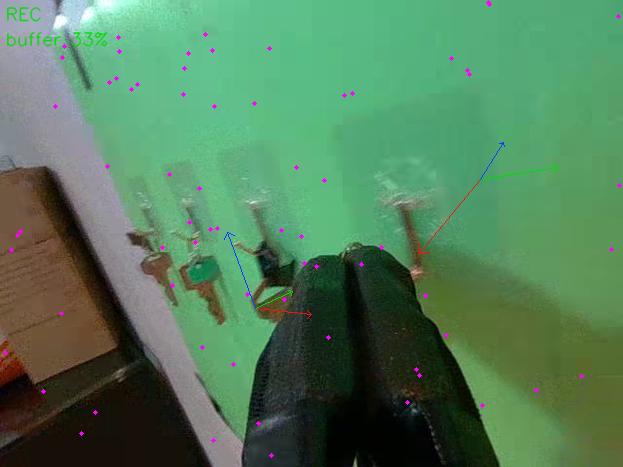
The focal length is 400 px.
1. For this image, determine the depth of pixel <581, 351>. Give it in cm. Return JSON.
{"estimate_cm": 9}
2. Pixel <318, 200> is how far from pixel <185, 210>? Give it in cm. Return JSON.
{"estimate_cm": 14}
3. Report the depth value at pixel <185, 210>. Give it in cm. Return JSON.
{"estimate_cm": 26}
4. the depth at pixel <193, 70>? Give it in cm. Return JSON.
{"estimate_cm": 17}
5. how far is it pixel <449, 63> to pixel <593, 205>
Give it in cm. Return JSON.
{"estimate_cm": 4}
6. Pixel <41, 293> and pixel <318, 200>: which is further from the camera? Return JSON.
{"estimate": "pixel <41, 293>"}
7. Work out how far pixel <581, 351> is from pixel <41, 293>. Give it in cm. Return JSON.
{"estimate_cm": 84}
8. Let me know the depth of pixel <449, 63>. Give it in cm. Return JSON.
{"estimate_cm": 9}
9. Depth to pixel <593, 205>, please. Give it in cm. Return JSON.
{"estimate_cm": 8}
